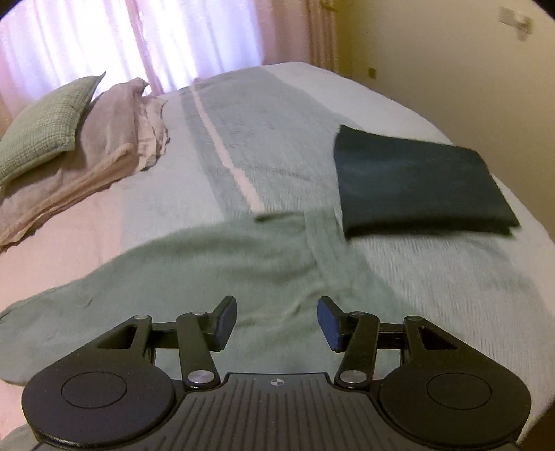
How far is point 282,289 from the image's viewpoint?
31.8cm

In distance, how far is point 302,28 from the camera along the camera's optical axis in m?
1.233

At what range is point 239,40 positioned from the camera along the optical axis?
1227mm

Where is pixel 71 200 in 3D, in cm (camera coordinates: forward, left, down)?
(55.3, 55.8, -11.1)

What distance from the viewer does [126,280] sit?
0.356m

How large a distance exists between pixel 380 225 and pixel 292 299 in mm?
168

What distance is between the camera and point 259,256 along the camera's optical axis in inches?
13.83

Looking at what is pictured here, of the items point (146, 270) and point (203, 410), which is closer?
point (203, 410)

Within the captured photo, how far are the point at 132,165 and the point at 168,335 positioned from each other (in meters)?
0.654

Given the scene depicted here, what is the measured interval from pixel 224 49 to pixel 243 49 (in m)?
0.118

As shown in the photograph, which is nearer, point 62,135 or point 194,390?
point 194,390

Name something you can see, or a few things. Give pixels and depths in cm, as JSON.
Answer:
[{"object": "green pants", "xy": [215, 263], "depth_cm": 35.3}]

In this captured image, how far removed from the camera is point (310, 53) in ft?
4.584

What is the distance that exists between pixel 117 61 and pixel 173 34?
368mm

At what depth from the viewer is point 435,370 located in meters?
0.052

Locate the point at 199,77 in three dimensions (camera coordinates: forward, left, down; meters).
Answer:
(1.339, 0.455, -1.013)

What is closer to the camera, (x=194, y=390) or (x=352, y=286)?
(x=194, y=390)

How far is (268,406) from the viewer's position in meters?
0.048
